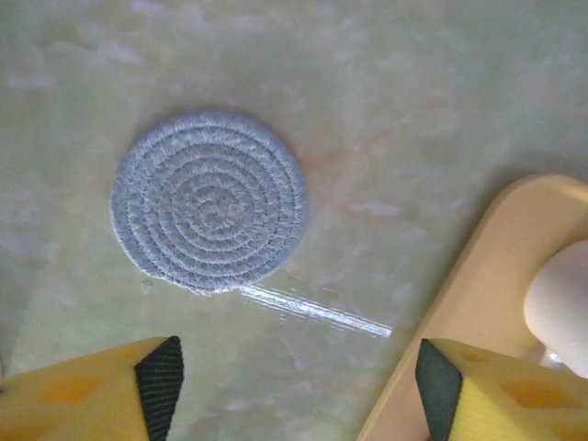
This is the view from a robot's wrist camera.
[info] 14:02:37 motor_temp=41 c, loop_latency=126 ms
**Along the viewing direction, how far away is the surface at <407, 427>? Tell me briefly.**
10.7 inches or so.

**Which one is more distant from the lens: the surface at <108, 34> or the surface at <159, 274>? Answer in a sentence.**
The surface at <159, 274>, it's more distant.

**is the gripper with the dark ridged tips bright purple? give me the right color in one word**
yellow

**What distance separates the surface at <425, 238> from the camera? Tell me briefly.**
About 8.9 inches.

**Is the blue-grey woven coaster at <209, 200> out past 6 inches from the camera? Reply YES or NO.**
YES

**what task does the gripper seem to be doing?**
maybe reaching for the coaster

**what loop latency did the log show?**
126 ms

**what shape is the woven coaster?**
round and flat

